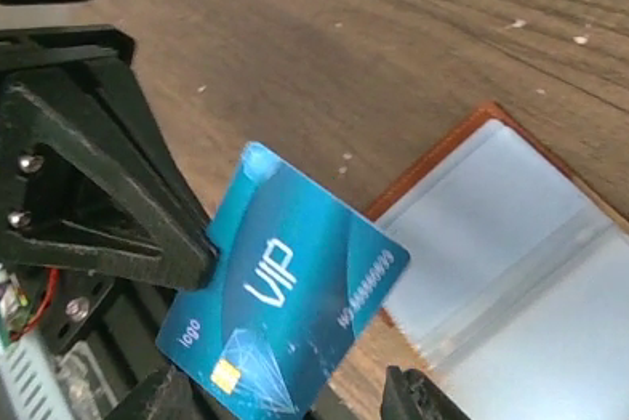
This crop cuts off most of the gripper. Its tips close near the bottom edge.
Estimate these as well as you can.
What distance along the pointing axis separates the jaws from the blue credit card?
0.074 m
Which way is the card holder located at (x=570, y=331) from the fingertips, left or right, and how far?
right: 0.106 m
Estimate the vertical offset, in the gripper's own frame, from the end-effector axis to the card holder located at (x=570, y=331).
down: 0.078 m
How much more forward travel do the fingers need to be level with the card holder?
0.116 m
